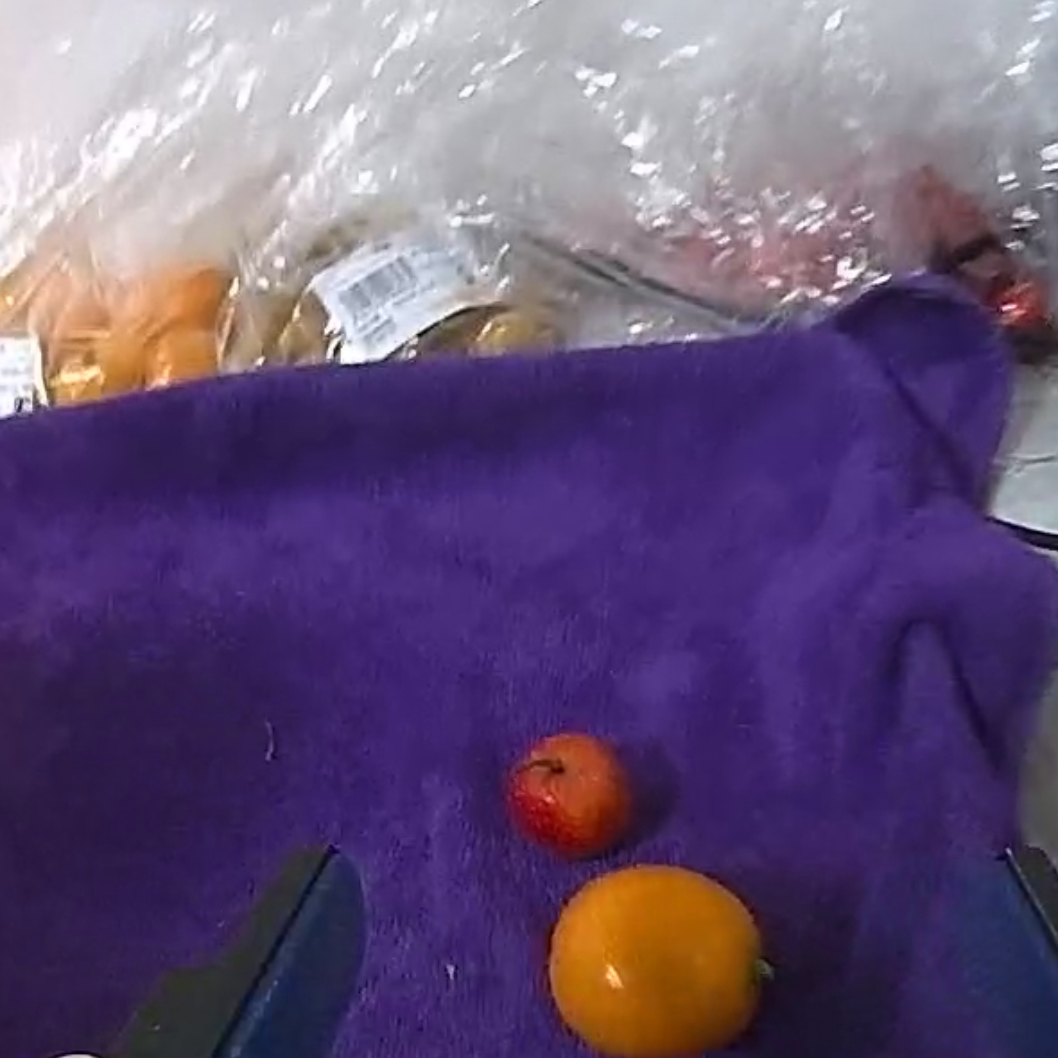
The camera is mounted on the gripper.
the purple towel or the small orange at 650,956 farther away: the purple towel
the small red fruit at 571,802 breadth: 2.3 centimetres
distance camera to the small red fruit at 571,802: 20.0 centimetres
